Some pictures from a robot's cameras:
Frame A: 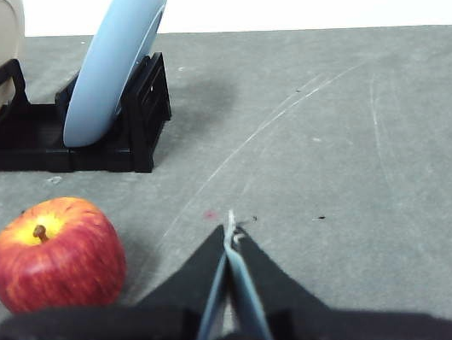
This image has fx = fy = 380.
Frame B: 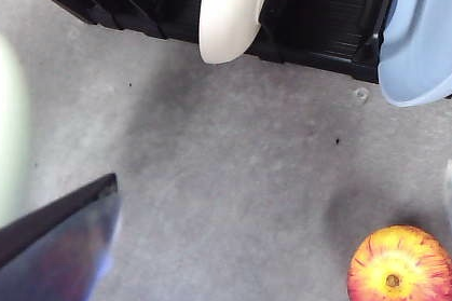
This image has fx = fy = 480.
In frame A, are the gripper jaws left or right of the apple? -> right
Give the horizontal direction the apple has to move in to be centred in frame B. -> left
